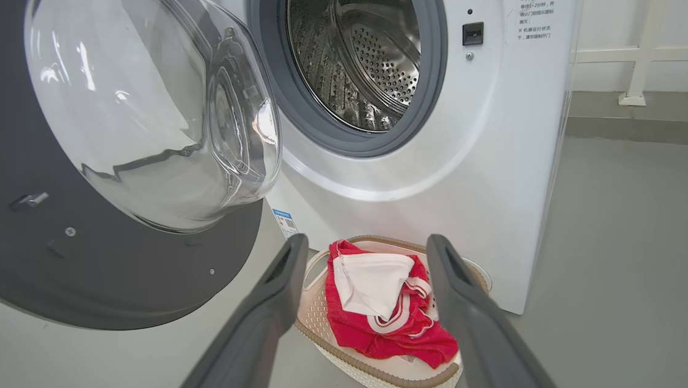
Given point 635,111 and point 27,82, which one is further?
point 635,111

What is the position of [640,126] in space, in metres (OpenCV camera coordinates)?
(0.942, -0.216, 0.906)

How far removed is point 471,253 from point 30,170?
0.53 metres

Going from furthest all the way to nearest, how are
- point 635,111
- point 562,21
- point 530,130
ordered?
point 635,111 > point 530,130 > point 562,21

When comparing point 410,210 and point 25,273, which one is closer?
point 25,273

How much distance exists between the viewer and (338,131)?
1.943 ft

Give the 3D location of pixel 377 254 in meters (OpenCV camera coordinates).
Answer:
(0.061, 0.110, 0.542)

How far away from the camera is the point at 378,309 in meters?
0.50

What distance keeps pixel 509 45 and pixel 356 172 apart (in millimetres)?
316

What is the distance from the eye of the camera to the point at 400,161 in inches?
19.62

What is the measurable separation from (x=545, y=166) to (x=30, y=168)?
0.48m

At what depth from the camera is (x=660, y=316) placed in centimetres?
46.4

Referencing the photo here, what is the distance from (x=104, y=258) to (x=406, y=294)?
442 mm

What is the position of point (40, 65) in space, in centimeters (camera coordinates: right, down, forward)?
(-22.5, -9.5, 22.9)

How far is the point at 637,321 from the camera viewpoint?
0.47 m

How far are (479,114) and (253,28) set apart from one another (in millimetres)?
387

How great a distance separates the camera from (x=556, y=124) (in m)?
0.33

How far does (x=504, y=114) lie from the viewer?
13.77 inches

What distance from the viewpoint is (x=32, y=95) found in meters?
0.22

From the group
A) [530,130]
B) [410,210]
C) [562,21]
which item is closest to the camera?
[562,21]

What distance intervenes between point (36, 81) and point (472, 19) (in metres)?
0.40

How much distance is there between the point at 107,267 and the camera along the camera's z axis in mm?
256

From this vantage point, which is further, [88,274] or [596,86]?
[596,86]
